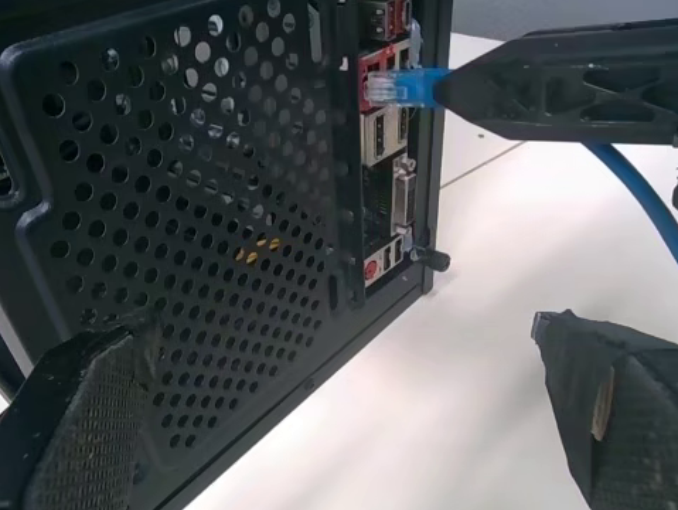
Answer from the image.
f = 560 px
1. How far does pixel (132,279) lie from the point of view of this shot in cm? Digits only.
14.7
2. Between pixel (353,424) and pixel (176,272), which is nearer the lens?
pixel (176,272)
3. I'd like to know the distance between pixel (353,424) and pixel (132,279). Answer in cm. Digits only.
12.4
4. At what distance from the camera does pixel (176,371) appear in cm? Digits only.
17.2
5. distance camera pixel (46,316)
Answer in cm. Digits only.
13.0
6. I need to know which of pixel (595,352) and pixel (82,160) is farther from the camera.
pixel (82,160)
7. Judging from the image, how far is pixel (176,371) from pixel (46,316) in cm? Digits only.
5.1
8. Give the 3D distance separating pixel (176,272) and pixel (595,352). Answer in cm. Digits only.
11.4
